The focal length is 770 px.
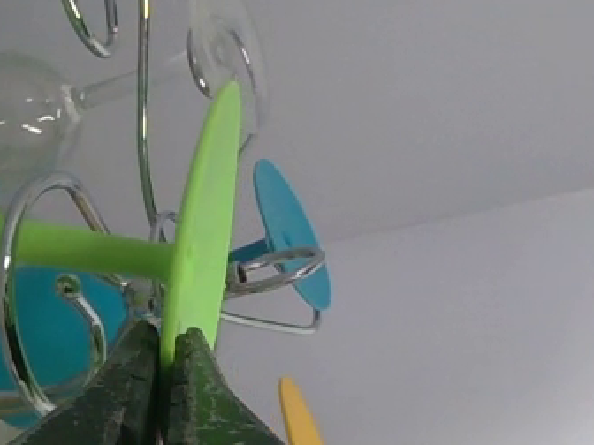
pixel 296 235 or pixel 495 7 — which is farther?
pixel 495 7

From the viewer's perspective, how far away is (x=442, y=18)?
571mm

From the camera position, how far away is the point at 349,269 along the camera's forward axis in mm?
950

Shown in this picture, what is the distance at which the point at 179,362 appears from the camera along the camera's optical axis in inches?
4.59

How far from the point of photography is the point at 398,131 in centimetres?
71.1

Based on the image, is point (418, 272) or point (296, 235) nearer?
point (296, 235)

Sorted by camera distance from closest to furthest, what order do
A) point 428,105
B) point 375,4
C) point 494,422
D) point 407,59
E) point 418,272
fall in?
point 375,4 → point 407,59 → point 428,105 → point 494,422 → point 418,272

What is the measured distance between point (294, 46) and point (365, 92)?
94mm

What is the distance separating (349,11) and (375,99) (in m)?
0.124

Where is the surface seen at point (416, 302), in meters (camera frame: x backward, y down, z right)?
(-0.915, 0.095, 0.136)

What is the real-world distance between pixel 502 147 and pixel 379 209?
161 mm

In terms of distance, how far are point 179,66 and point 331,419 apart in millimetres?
493

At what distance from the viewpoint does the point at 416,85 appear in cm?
64.6

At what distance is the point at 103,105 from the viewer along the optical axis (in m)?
0.603

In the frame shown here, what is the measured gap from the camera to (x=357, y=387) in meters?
0.900

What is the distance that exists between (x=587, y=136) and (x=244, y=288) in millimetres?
606

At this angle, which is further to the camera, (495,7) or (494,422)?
(494,422)

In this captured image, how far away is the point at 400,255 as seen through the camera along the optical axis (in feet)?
3.082

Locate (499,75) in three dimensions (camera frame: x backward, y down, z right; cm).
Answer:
(-65.0, -11.9, 16.2)

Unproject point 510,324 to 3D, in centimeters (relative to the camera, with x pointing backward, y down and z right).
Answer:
(-88.1, 11.4, 23.4)

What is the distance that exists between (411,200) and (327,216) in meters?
0.092

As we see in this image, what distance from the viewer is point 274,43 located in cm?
56.9

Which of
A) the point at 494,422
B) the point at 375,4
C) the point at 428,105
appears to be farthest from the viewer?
the point at 494,422
